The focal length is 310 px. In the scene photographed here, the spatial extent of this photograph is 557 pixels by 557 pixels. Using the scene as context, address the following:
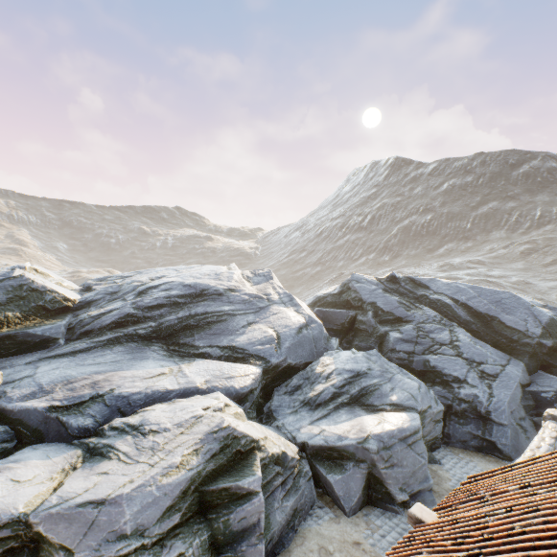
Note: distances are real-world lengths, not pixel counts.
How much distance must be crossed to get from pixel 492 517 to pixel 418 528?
1519mm

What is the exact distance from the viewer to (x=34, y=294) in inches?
622

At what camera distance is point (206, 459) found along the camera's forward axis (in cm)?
728

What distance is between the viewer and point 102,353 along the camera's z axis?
13.7 m

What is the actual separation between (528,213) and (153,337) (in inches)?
3455

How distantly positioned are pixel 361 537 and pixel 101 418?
8.70 meters

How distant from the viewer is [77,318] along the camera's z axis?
16.0 m

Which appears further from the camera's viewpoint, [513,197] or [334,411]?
[513,197]

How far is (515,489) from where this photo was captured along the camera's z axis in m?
5.27

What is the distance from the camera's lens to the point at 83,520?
5.83 metres

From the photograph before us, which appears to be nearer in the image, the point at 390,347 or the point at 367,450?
the point at 367,450

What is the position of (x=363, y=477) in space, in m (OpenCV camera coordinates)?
(2.74, 6.46, 9.93)

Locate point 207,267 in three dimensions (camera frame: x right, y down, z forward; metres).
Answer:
(-5.02, -0.70, 21.47)

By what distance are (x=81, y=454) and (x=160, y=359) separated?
524 cm

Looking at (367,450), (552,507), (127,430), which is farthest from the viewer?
(367,450)

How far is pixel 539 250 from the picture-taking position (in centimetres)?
5905

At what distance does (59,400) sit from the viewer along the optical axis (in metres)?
9.88

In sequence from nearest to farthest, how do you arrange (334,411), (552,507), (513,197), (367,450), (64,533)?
1. (552,507)
2. (64,533)
3. (367,450)
4. (334,411)
5. (513,197)

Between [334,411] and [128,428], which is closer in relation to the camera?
[128,428]

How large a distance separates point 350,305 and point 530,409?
1070cm

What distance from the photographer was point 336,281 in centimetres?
7412

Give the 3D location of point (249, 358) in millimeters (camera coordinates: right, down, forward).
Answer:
(-1301, 3576, 13628)

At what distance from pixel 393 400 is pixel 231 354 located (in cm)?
713
